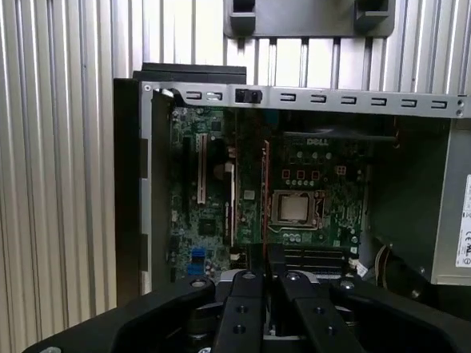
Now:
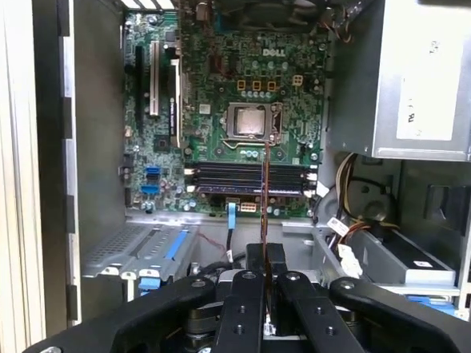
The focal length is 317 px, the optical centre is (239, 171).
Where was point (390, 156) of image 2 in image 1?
[448, 282]
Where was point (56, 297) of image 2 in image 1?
out of view
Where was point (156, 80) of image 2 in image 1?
[203, 170]
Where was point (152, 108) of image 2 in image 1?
[199, 196]
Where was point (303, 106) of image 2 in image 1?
[345, 192]
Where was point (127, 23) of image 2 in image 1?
[174, 113]
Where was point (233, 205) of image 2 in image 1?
hidden
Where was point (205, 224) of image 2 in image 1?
hidden
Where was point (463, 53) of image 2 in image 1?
out of view
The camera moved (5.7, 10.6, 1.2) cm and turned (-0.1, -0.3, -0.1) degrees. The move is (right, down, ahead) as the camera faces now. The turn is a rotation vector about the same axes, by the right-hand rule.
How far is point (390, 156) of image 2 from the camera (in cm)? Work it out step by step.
Match in image 1: (448, 282)
Lens distortion: small
Corrected for the turn = (448, 282) rotated by (0.1, 0.3, 0.1) degrees = (450, 282)
Shift in y = 282 - 156 = 126 px
Pixels from centre = 282 - 171 = 111 px
Depth = (focal length × move down - pixels from centre × move ahead) / shift = (317 × 10.6 - 111 × 1.2) / 126 = (3360.2 - 133.2) / 126 = 3227 / 126 = 25.6 cm
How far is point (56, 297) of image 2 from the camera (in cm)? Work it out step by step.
Match in image 1: out of view, so can't triangulate
Estimated depth ≈ 25.7 cm
